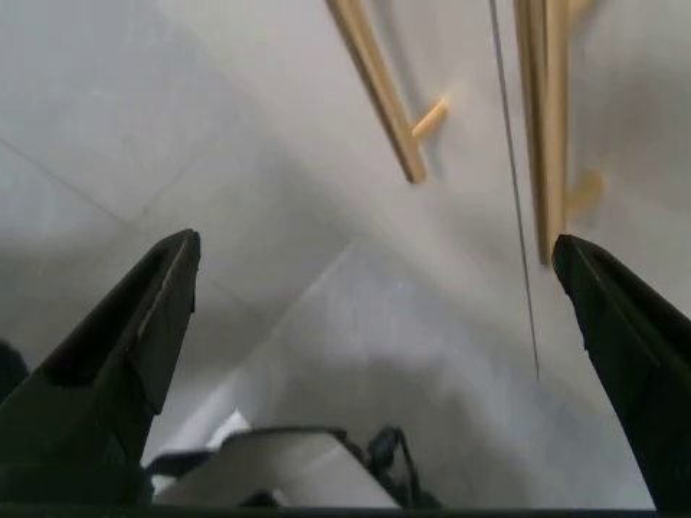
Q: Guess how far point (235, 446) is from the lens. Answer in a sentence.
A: The z-distance from the camera to point (235, 446) is 23.5 inches.
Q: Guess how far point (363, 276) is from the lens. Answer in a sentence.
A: The z-distance from the camera to point (363, 276) is 35.2 inches.
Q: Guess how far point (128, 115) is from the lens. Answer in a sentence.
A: The z-distance from the camera to point (128, 115) is 20.8 inches.
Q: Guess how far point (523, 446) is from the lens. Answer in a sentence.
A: The z-distance from the camera to point (523, 446) is 26.6 inches.
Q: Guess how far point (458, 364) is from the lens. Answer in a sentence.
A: The z-distance from the camera to point (458, 364) is 29.9 inches.
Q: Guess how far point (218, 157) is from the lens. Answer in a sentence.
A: The z-distance from the camera to point (218, 157) is 25.0 inches.
